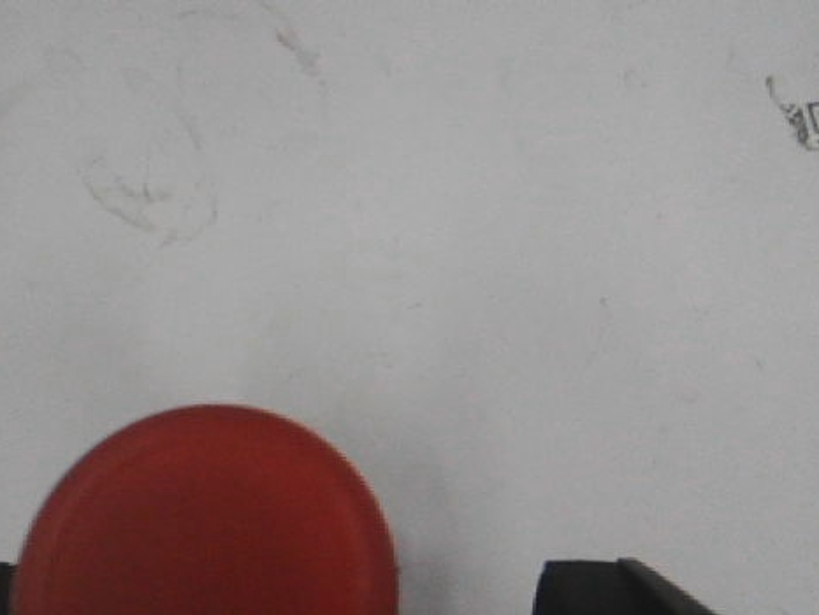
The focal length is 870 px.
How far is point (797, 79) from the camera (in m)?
0.184
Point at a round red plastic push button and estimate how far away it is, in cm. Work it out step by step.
Pixel: (206, 578)
Edges: (13, 604), (396, 604)
Size in pixels = 396 - 13 = 383 px
Actual size: about 3.7 cm
Distance = focal length * actual size / size in pixels = 870 * 3.7 / 383 = 8.4 cm
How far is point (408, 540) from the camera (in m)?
0.160
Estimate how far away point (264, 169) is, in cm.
17.8
